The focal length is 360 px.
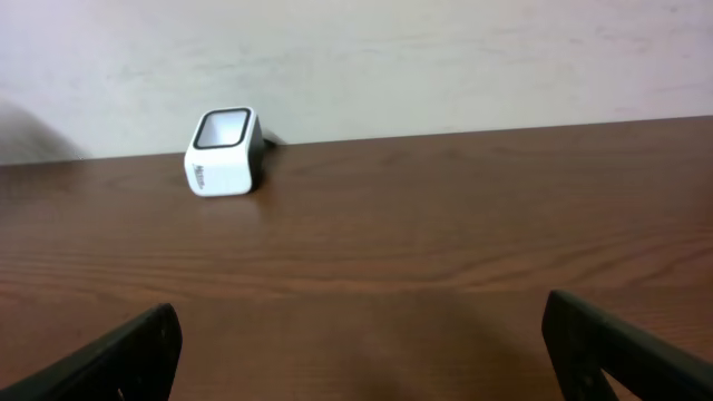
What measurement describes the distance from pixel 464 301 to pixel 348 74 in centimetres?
38.3

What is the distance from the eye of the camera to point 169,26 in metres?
0.53

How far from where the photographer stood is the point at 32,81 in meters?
0.58

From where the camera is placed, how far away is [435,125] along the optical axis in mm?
586

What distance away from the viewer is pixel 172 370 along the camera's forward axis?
91 mm

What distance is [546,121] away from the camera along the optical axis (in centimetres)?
57.5

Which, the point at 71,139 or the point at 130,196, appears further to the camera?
the point at 71,139

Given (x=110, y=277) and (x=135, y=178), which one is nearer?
(x=110, y=277)

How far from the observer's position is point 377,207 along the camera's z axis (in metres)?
0.44

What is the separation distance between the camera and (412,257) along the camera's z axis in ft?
1.17

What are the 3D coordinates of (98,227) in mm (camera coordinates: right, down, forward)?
(-328, 37, 461)

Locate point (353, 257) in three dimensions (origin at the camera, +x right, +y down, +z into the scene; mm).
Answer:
(0, 60, 366)

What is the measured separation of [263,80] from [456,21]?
297mm

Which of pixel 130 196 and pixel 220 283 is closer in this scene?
pixel 220 283

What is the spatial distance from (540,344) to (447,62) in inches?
16.10

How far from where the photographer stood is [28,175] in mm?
627

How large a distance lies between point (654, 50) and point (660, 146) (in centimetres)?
13.8

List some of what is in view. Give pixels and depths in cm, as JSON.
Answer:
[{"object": "plain pale wall", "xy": [447, 56], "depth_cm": 52.8}]
